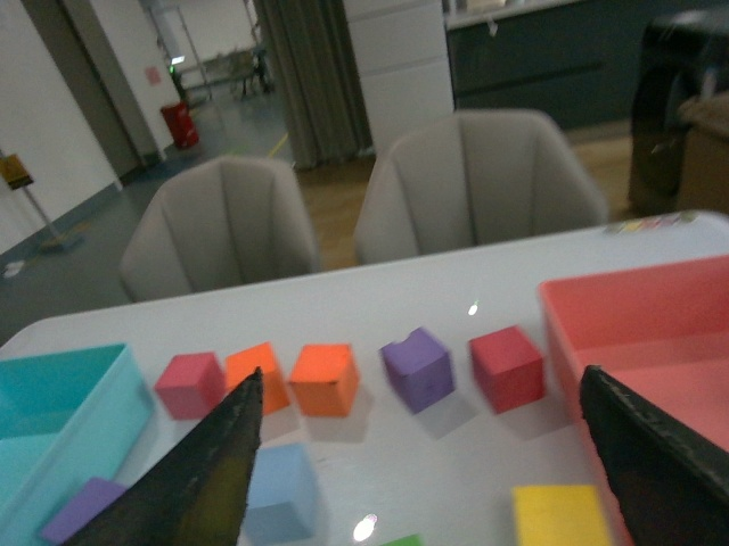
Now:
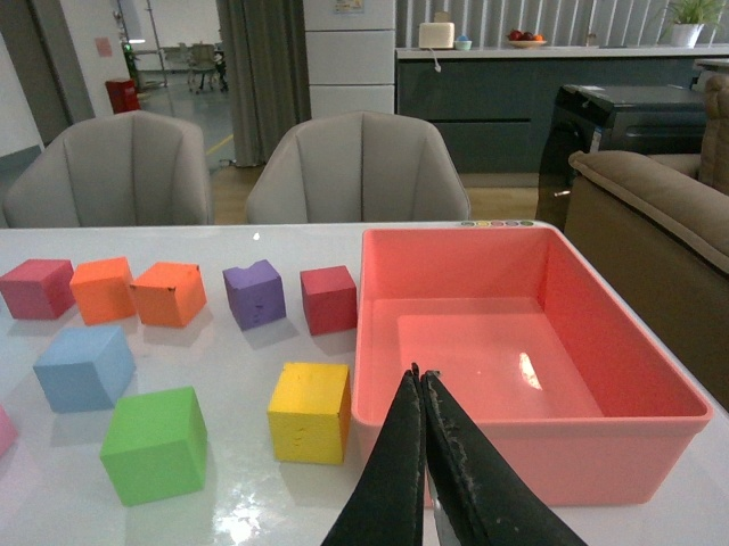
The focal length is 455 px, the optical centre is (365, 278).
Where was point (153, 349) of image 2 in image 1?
[326, 449]
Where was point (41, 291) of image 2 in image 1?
[196, 392]
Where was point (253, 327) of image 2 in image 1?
[424, 408]
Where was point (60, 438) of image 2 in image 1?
out of view
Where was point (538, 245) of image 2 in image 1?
out of view
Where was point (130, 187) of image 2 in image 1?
[229, 235]
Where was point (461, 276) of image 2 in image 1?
[655, 318]
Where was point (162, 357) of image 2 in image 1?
[339, 459]
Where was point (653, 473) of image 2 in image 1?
out of view
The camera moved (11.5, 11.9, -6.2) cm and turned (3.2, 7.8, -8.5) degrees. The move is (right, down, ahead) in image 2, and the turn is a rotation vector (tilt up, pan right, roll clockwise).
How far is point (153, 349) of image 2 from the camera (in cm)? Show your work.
Match in image 1: (326, 449)
Lens distortion: small
Corrected for the turn = (326, 449) rotated by (-3.2, -7.8, 8.5) degrees = (233, 471)
Disparity in y = 471 - 349 = 122 px
Pixels from centre = 471 - 278 = 193 px
Depth = (focal length * move down - pixels from centre * move ahead) / disparity = (455 * 11.9 - 193 * (-6.2)) / 122 = (5414.5 - (-1196.6)) / 122 = 6611.1 / 122 = 54.2 cm
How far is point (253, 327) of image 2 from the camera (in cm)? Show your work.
Match in image 1: (424, 408)
Lens distortion: small
Corrected for the turn = (424, 408) rotated by (-3.2, -7.8, 8.5) degrees = (340, 438)
Disparity in y = 438 - 327 = 111 px
Pixels from centre = 438 - 278 = 160 px
Depth = (focal length * move down - pixels from centre * move ahead) / disparity = (455 * 11.9 - 160 * (-6.2)) / 111 = (5414.5 - (-992)) / 111 = 6406.5 / 111 = 57.7 cm
